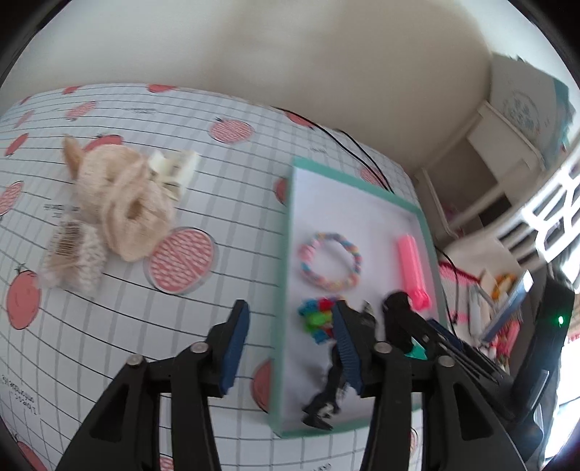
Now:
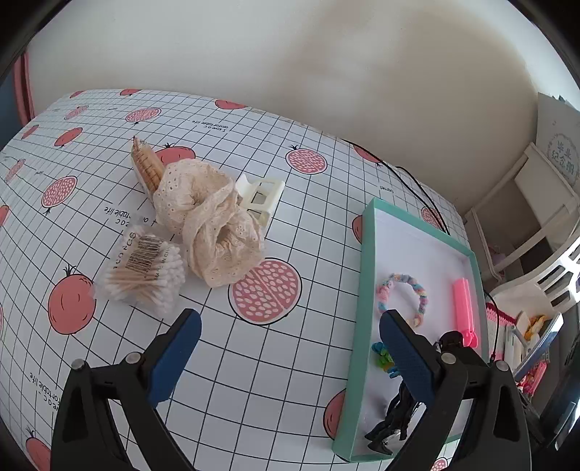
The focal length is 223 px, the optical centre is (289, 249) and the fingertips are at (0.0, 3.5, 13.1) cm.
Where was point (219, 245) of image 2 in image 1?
[132, 220]
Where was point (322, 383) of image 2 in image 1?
[246, 352]
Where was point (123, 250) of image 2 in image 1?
[54, 238]
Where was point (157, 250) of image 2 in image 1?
[78, 233]
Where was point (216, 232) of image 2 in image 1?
[126, 207]
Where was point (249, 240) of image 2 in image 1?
[159, 212]
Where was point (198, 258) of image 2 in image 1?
[114, 236]
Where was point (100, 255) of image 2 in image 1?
[42, 249]
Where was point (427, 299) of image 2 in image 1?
[361, 257]
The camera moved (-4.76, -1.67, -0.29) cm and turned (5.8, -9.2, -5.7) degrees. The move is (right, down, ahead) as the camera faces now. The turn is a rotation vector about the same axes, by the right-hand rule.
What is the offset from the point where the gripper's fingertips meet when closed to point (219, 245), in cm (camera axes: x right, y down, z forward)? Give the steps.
Same point in image 1: (132, 220)
Lens distortion: too large to triangulate
Estimated depth ≈ 19.1 cm
Right of the camera ≈ -6.2 cm
Down from the camera ≈ -0.4 cm
Offset = (right, down, depth) - fingertips = (-6.2, -0.4, 19.1) - (0.0, 3.5, 13.1) = (-6.2, -3.9, 6.0) cm
Between the fingers? no
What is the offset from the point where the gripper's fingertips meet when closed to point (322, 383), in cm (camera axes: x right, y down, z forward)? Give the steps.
Same point in image 1: (246, 352)
Lens distortion: too large to triangulate
Estimated depth ≈ 16.8 cm
Right of the camera ≈ 2.9 cm
Down from the camera ≈ 11.7 cm
Offset = (right, down, depth) - fingertips = (2.9, 11.7, 16.8) - (0.0, 3.5, 13.1) = (2.9, 8.2, 3.7) cm
Between the fingers? no
